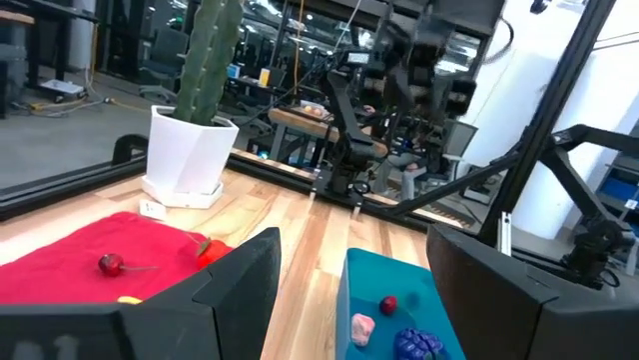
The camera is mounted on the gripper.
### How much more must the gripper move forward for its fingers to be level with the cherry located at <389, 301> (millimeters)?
Approximately 250mm.

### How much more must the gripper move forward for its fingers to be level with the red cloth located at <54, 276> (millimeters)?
Approximately 167mm.

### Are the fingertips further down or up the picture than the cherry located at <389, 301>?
Up.

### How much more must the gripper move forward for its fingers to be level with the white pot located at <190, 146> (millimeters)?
Approximately 385mm.

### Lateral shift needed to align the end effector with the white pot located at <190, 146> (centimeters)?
Left by 21.4cm.

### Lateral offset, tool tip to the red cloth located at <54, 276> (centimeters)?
Left by 27.5cm.

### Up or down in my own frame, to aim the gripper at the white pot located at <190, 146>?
Down.

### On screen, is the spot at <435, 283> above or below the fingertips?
Below.

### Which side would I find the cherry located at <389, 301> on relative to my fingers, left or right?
Right.

